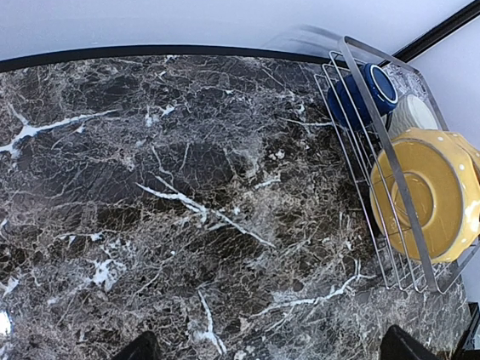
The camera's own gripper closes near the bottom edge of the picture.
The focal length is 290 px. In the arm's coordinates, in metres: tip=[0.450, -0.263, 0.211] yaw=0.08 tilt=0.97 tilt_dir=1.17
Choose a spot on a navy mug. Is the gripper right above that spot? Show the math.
Navy mug: pixel (347, 103)
Spot straight below the gripper: (155, 321)
Error right in the image ~ 0.233 m
Error up in the image ~ 0.306 m
Image right, in the arm's axes = (cos(yaw), sin(yaw)) = (cos(0.08), sin(0.08)) = (0.997, 0.080)
Image up, in the arm's axes = (-sin(yaw), cos(yaw)) = (-0.080, 0.997)
Move = error right * image right + error up * image up = 0.233 * (0.997, 0.080) + 0.306 * (-0.080, 0.997) = (0.208, 0.324) m
Goal = tip + move = (0.450, -0.263) + (0.208, 0.324) = (0.658, 0.061) m
Distance to move = sqrt(0.208**2 + 0.324**2) = 0.385 m
Lined up (within 0.02 m)? 0.385 >= 0.02, so no
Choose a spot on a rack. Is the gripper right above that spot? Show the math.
Rack: pixel (414, 222)
Spot straight below the gripper: (155, 321)
Error right in the image ~ 0.270 m
Error up in the image ~ 0.107 m
Image right, in the arm's axes = (cos(yaw), sin(yaw)) = (cos(0.08), sin(0.08)) = (0.997, 0.080)
Image up, in the arm's axes = (-sin(yaw), cos(yaw)) = (-0.080, 0.997)
Move = error right * image right + error up * image up = 0.270 * (0.997, 0.080) + 0.107 * (-0.080, 0.997) = (0.261, 0.128) m
Goal = tip + move = (0.450, -0.263) + (0.261, 0.128) = (0.711, -0.135) m
Distance to move = sqrt(0.261**2 + 0.128**2) = 0.291 m
Lined up (within 0.02 m)? 0.291 >= 0.02, so no
